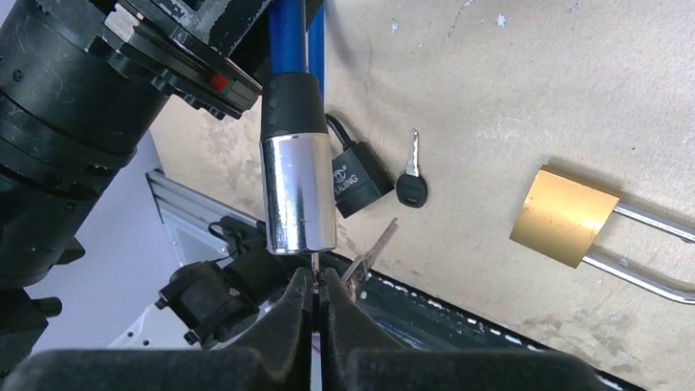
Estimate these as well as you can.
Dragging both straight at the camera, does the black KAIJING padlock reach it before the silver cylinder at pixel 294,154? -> no
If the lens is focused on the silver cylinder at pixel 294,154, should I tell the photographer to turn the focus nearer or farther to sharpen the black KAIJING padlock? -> farther
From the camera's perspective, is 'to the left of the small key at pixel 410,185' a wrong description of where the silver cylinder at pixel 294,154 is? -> no
